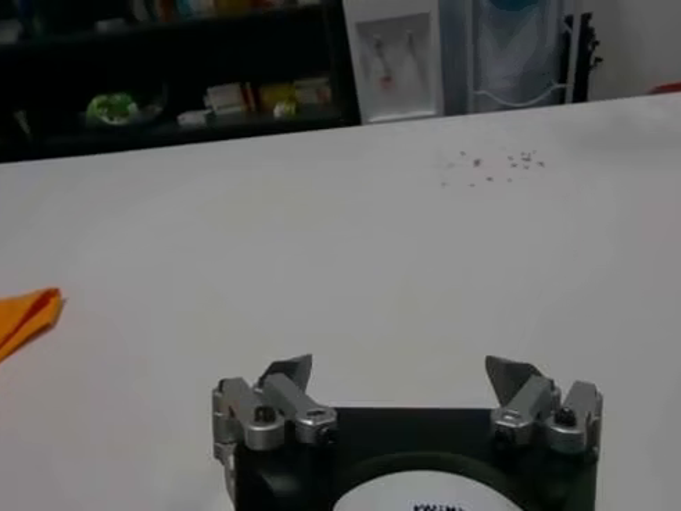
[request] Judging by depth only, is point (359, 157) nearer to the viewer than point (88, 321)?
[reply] no
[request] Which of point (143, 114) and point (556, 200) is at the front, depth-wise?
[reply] point (556, 200)
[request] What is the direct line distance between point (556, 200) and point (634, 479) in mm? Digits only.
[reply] 273
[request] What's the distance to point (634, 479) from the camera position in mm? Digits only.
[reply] 213
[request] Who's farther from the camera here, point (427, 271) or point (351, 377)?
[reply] point (427, 271)
